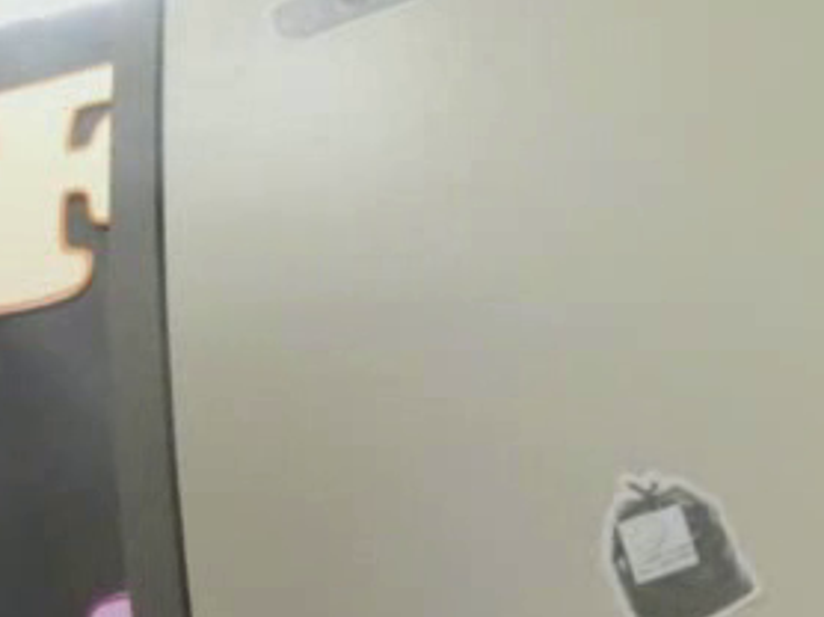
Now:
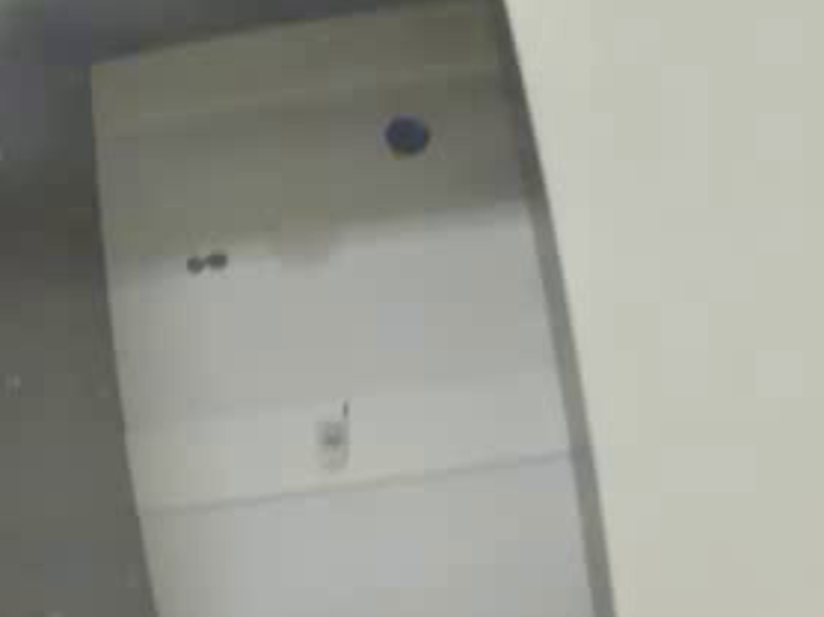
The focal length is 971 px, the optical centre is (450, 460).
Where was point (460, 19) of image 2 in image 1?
hidden
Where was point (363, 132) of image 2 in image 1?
hidden
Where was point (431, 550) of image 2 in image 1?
out of view
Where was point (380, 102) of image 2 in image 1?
hidden
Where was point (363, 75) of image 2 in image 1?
hidden
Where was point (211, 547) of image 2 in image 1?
out of view
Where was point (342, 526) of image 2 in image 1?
out of view
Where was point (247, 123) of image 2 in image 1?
hidden
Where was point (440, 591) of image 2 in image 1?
out of view
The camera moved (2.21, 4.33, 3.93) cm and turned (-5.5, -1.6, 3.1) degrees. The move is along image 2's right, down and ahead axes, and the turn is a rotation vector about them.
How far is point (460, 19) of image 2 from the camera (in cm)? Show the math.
In image 1: hidden, so can't triangulate
Depth by eye ≈ 55.0 cm
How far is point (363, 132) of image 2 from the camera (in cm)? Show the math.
In image 1: hidden, so can't triangulate
Depth by eye ≈ 55.2 cm
